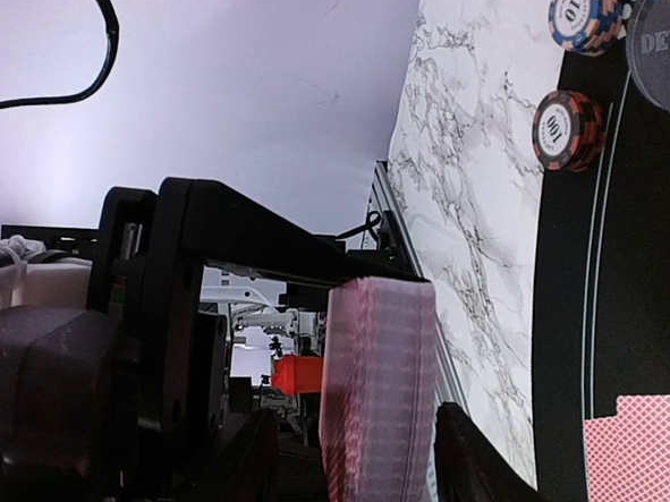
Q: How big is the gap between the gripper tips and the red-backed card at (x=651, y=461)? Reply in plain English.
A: Distance from the fingertips to the red-backed card at (x=651, y=461): 12.9 cm.
